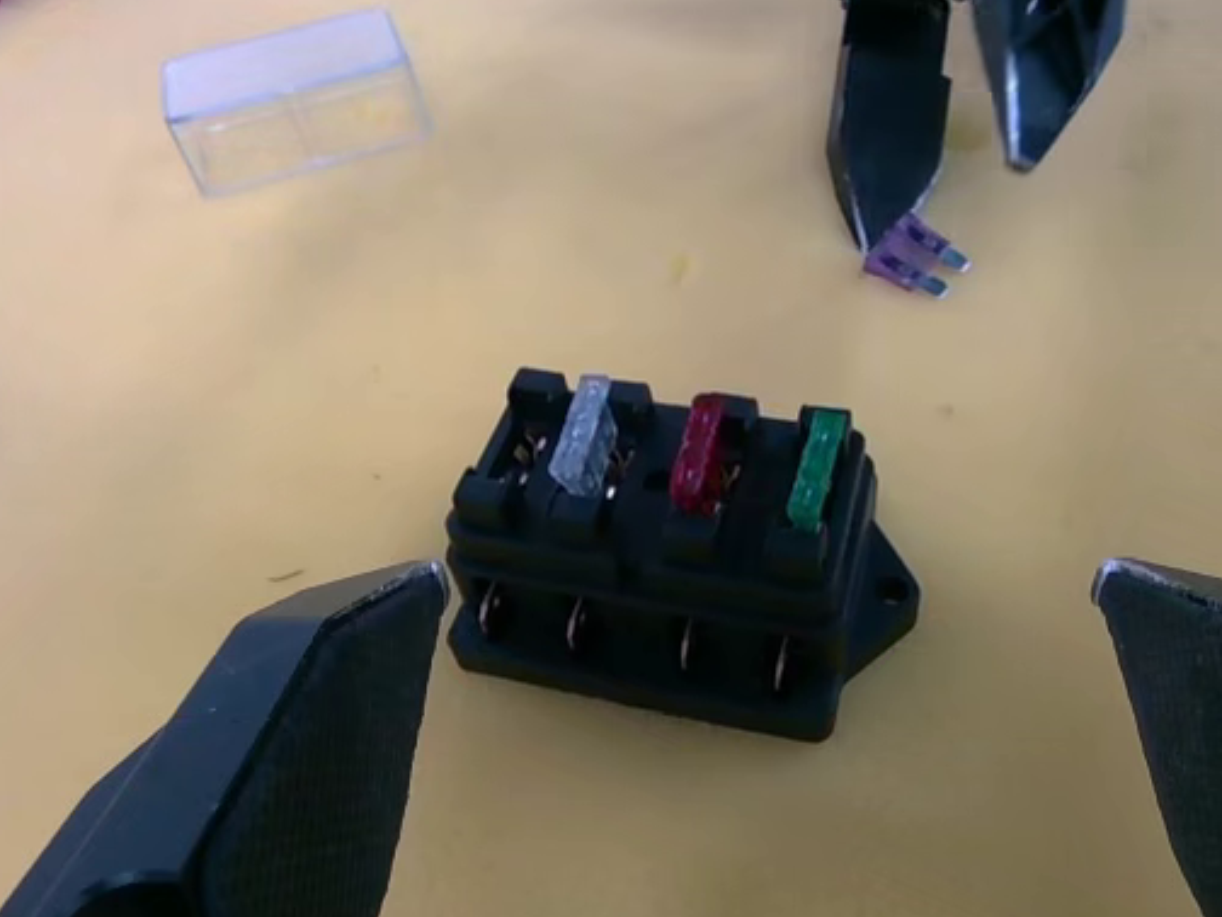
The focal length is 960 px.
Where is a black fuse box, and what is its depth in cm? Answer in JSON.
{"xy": [726, 617], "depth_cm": 13.5}
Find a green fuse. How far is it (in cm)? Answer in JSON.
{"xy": [830, 423], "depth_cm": 13.7}
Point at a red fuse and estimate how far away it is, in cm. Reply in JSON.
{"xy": [699, 459], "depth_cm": 13.5}
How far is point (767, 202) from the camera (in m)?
0.236
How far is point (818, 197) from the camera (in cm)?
23.5
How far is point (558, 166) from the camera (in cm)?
25.4
